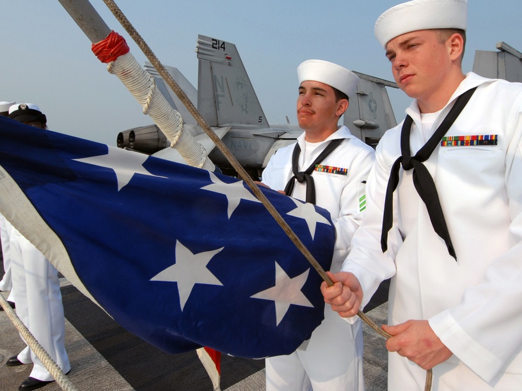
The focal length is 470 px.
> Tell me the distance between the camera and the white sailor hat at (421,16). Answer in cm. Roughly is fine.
135
